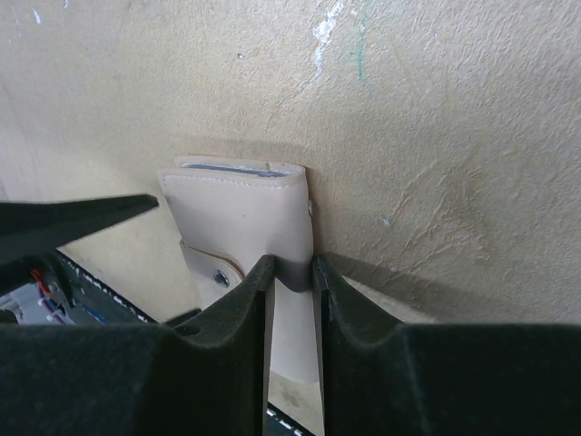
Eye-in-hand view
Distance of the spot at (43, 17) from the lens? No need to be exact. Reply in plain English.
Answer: Looks like 8 inches.
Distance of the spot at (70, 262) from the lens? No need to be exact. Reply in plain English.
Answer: Looks like 15 inches.
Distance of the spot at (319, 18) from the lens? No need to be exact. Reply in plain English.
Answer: Looks like 4 inches.
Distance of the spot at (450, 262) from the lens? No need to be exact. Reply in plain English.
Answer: Looks like 5 inches.
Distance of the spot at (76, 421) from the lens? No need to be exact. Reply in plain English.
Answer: Looks like 1 inch.
